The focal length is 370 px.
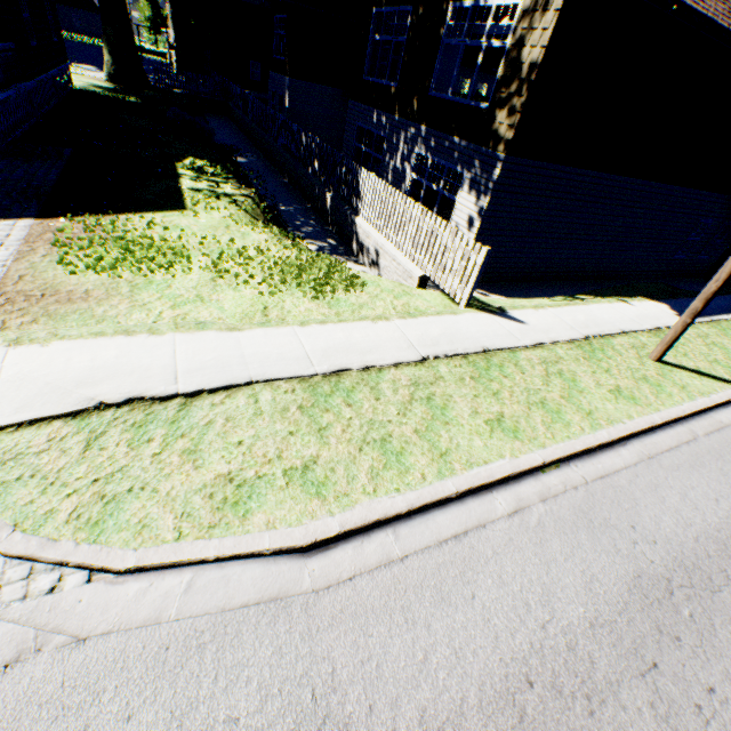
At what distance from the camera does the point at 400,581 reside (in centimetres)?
316

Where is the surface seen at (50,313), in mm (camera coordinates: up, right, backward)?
(709, -4295, -4988)

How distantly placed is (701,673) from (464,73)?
130ft

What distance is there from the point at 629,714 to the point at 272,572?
9.50 feet

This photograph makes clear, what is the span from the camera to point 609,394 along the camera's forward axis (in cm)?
590

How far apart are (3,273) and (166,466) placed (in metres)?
4.72

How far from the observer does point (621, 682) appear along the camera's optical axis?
9.45 feet

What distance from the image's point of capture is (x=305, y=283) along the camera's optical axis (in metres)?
6.89

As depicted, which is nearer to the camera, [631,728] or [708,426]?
[631,728]

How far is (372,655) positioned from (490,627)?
1.02 meters

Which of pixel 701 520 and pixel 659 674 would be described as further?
pixel 701 520

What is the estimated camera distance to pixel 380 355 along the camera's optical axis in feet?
18.2

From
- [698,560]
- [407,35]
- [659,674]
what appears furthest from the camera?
[407,35]

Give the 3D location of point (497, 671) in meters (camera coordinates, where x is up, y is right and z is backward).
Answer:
(-2.33, 1.01, -2.79)

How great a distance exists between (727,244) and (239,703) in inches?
934

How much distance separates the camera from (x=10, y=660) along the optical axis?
2307 mm

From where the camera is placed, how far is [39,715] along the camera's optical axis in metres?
2.15

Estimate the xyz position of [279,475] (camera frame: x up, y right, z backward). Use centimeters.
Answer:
(-109, -85, -360)

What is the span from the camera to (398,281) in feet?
30.7

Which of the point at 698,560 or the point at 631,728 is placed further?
the point at 698,560

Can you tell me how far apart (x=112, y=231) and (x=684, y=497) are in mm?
10351

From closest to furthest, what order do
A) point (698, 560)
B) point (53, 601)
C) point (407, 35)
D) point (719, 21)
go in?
point (53, 601) < point (698, 560) < point (719, 21) < point (407, 35)

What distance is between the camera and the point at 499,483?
4.21 m
